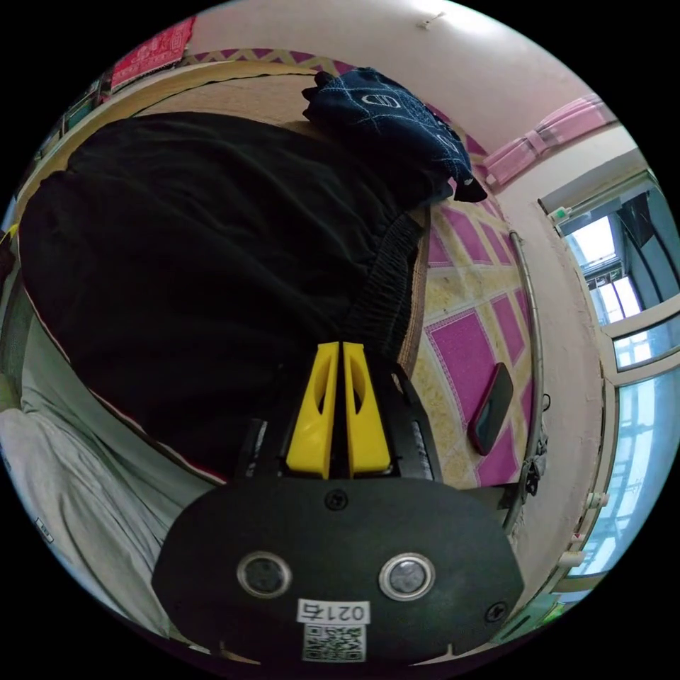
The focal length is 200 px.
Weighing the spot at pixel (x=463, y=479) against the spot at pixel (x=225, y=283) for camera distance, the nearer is the spot at pixel (x=225, y=283).
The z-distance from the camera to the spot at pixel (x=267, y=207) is 0.186 m.
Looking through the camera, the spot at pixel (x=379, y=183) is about 0.257 m away.
